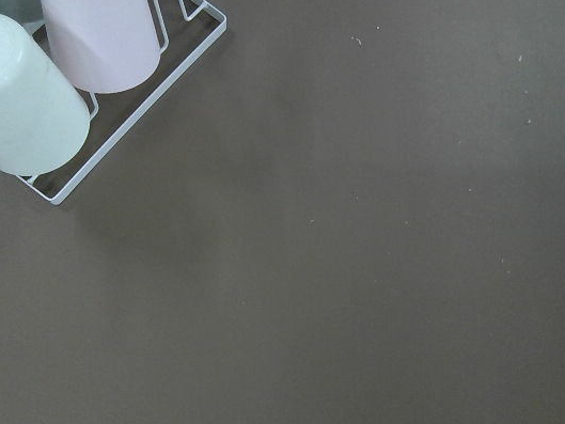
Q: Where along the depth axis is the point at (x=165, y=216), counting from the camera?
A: 41.1 centimetres
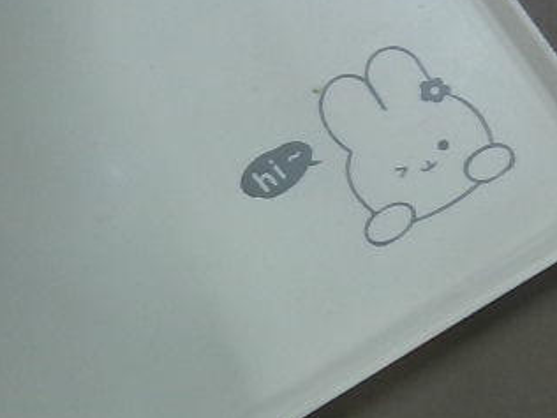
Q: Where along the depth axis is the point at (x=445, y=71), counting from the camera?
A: 29.1 centimetres
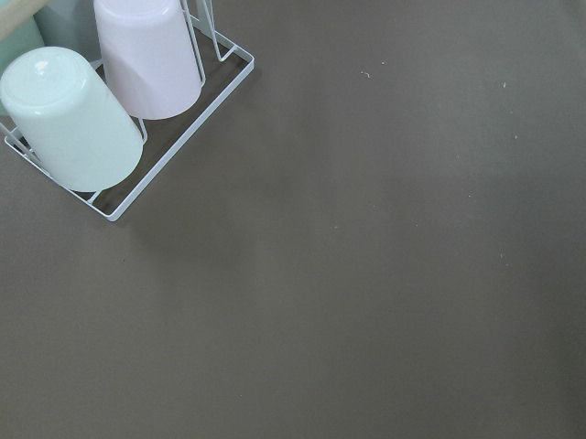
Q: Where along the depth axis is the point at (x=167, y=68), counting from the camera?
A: 31.3 centimetres
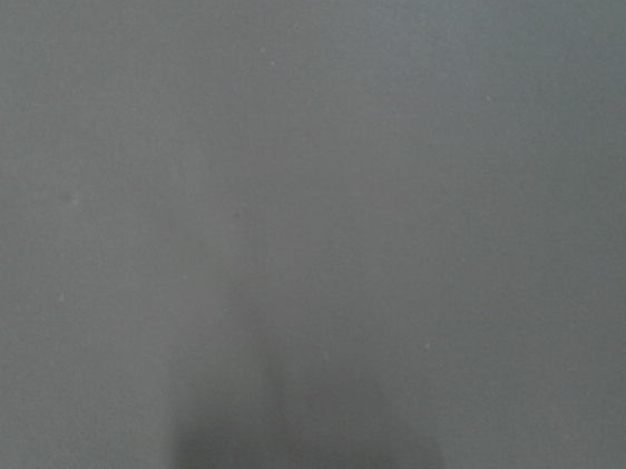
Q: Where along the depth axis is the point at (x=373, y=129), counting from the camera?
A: 16.6 centimetres
